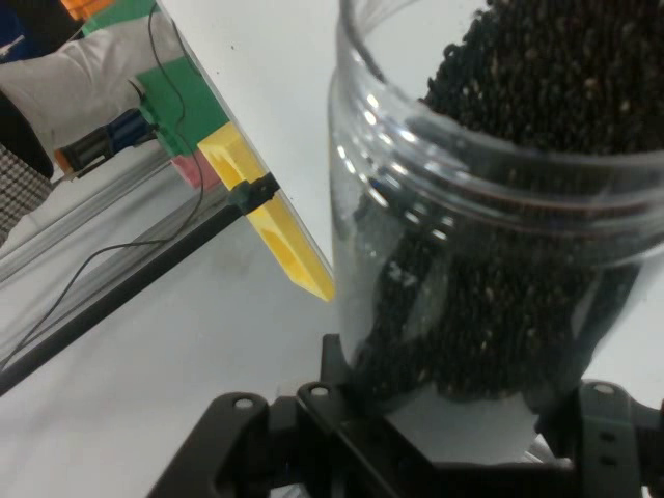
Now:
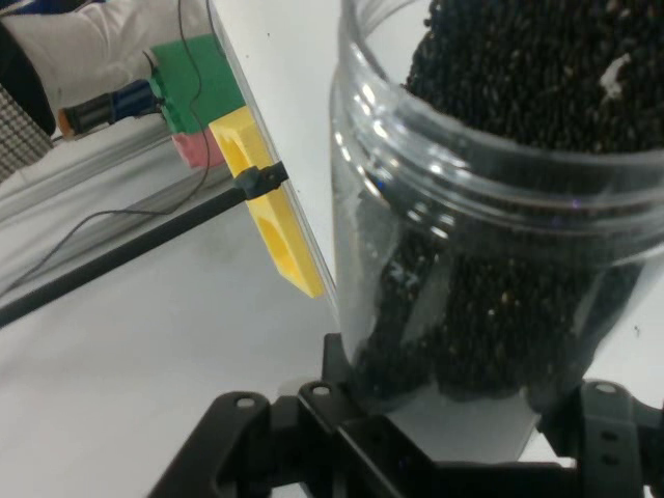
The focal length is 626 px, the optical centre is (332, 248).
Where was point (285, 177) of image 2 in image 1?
[277, 187]
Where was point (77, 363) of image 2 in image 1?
[108, 399]
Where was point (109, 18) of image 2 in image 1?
[88, 53]
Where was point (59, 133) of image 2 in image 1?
[61, 174]
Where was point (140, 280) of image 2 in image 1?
[159, 307]
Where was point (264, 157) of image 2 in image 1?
[254, 169]
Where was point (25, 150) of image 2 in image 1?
[27, 196]
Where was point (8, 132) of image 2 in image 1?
[8, 181]
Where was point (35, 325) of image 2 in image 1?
[64, 366]
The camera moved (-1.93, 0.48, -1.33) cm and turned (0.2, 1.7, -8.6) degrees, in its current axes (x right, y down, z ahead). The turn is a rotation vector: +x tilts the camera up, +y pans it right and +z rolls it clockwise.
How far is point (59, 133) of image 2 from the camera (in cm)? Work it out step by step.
In image 1: (61, 174)
Lens distortion: small
Corrected for the turn = (61, 174) rotated by (-0.2, -1.7, 8.6) degrees = (53, 134)
Parallax in x = 53 − 59 = -6 px, too small to triangulate
Estimated depth ≈ 234.3 cm
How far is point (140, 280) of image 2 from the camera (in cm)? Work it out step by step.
In image 1: (159, 307)
Lens distortion: small
Corrected for the turn = (159, 307) rotated by (-0.2, -1.7, 8.6) degrees = (132, 282)
Parallax in x = 132 − 140 = -8 px, too small to triangulate
Estimated depth ≈ 170.6 cm
